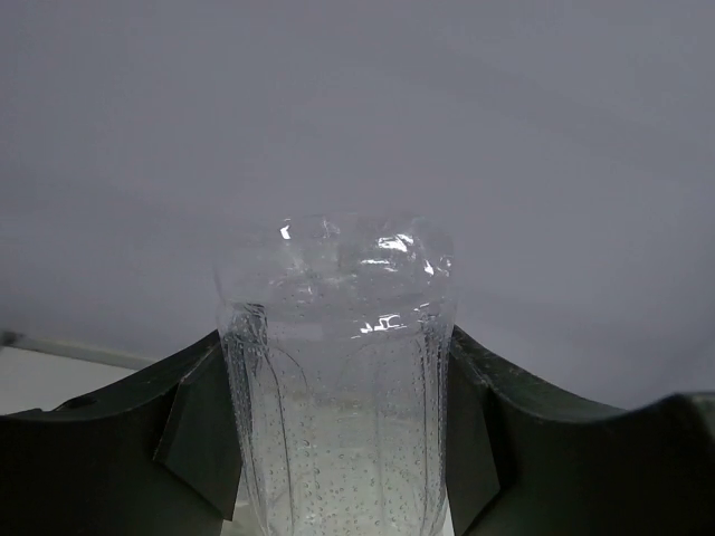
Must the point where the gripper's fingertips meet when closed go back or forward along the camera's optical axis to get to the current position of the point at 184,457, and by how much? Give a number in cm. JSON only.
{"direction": "back", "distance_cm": 6.8}

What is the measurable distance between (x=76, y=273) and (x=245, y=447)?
0.67 meters

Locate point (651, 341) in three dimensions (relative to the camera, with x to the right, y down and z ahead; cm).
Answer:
(56.1, 12.9, 83.4)

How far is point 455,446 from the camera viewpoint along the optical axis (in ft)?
0.33

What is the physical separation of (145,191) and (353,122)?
0.30 m

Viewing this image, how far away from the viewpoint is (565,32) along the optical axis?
21.07 inches

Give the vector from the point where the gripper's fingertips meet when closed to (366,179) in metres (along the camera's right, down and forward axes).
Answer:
(0.015, -0.150, 0.464)

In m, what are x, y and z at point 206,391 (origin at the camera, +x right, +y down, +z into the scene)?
(-0.033, 0.025, 0.092)

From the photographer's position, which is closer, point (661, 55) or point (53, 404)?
point (661, 55)

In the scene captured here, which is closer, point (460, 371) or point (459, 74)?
point (460, 371)

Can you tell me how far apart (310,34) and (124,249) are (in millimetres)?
400

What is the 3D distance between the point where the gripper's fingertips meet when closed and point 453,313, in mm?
588

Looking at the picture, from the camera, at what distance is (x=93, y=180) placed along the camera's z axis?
58.0 cm

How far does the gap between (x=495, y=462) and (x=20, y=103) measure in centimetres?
66.9

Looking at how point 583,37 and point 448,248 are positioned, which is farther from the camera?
point 448,248

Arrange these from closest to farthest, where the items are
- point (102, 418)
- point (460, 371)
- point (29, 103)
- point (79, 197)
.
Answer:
point (102, 418) → point (460, 371) → point (29, 103) → point (79, 197)

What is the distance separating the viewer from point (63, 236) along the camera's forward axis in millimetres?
619

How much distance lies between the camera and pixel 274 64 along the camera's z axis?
20.68 inches

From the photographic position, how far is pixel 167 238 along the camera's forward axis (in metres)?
0.64

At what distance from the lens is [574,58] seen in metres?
0.55

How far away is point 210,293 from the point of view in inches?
27.29

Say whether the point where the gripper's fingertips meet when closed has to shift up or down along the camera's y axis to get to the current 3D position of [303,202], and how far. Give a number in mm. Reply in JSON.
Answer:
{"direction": "up", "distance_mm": 118}

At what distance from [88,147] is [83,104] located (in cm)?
5.4

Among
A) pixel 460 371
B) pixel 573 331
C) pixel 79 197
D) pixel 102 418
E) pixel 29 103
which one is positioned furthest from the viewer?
pixel 573 331

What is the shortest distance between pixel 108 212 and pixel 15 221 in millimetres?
128

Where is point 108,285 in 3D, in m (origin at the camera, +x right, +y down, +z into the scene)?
(-0.388, 0.017, 0.669)

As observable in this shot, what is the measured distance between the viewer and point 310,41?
515mm
